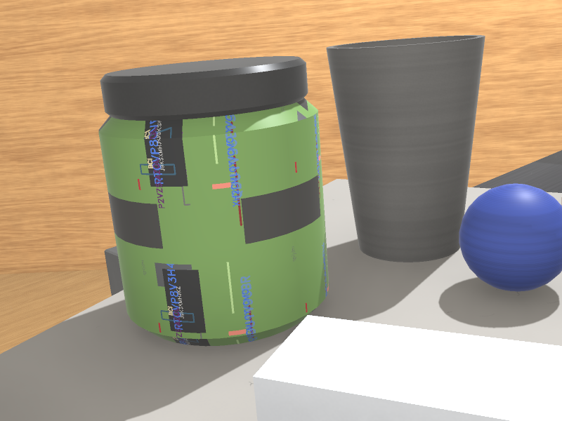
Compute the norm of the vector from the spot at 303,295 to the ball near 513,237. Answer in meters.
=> 0.080
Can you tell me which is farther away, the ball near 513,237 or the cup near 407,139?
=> cup
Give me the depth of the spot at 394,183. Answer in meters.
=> 0.288
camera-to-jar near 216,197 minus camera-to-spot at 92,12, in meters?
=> -2.186
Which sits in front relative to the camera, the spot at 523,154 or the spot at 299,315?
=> spot at 299,315
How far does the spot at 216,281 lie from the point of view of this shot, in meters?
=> 0.223
